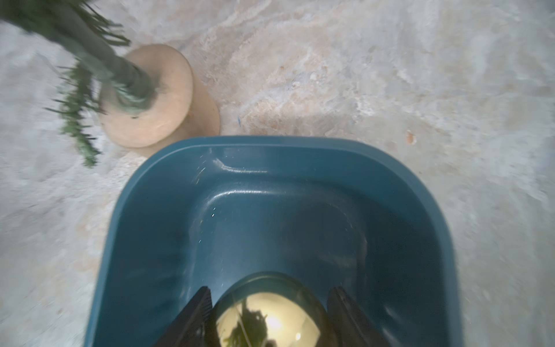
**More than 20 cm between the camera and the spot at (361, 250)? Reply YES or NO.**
NO

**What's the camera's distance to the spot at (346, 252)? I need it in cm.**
15 cm

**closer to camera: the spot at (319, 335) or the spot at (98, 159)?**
The spot at (319, 335)

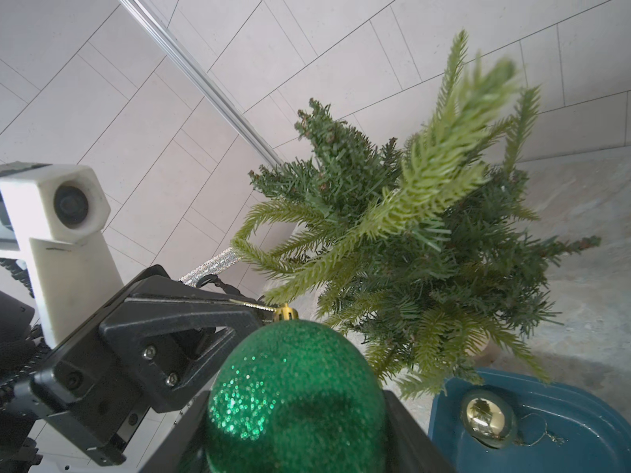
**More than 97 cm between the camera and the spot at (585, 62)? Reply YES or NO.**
NO

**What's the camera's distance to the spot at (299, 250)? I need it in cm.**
22 cm

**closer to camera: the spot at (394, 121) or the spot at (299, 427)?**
The spot at (299, 427)

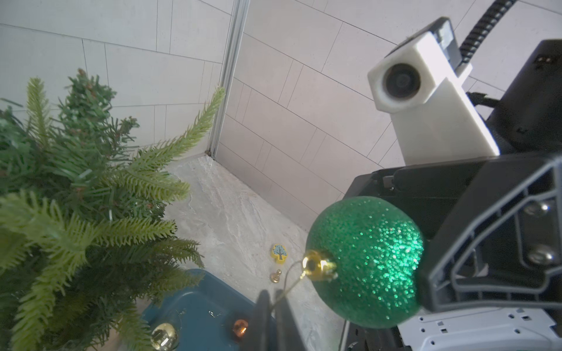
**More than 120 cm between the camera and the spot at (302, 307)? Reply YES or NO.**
NO

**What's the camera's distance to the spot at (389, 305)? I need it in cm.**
8 cm

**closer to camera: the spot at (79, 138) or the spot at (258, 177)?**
The spot at (79, 138)

